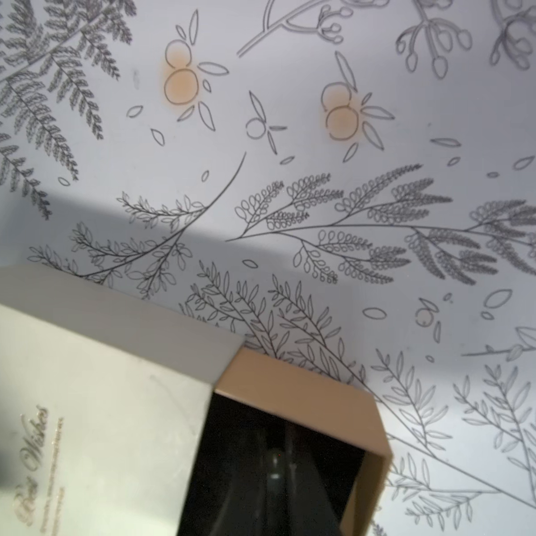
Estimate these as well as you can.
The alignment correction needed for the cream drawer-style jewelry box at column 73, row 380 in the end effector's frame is 0.058 m left and 0.023 m up.
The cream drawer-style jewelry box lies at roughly 0.086 m from the camera.
